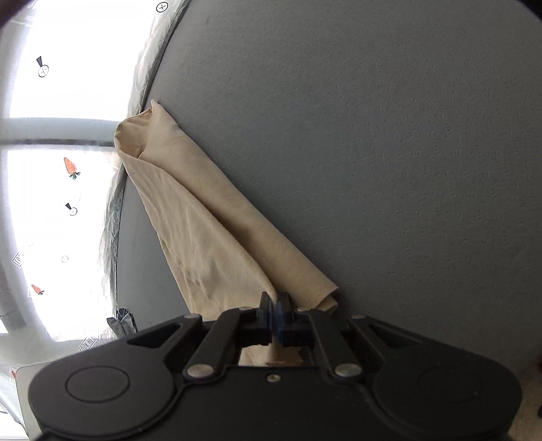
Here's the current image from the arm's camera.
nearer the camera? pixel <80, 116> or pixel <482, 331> Pixel <482, 331>
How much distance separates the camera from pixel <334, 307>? 15.1 cm
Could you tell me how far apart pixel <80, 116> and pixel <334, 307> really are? 63.8 cm
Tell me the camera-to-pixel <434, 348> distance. 5.7 cm
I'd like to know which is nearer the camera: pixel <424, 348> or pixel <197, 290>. Pixel <424, 348>
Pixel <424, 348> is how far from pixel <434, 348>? 0.3 cm
